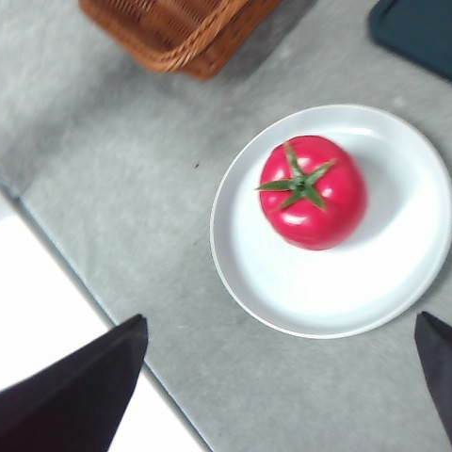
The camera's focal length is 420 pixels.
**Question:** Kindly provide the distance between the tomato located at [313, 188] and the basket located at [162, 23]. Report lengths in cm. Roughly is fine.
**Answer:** 32 cm

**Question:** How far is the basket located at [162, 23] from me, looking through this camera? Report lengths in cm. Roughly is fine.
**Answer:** 47 cm

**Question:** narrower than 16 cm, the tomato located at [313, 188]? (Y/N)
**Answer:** Y

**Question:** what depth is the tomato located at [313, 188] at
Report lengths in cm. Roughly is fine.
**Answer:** 28 cm

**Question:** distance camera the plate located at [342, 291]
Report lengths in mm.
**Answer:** 312 mm

